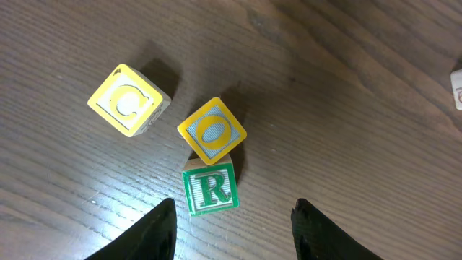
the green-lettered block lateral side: left
